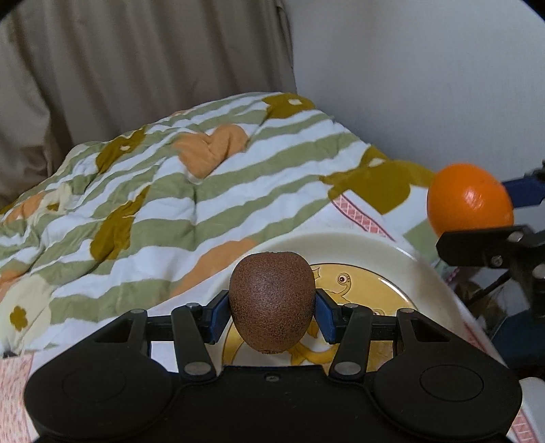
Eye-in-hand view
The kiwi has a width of five centimetres.
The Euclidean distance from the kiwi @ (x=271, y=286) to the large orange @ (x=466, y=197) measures eleven centimetres.
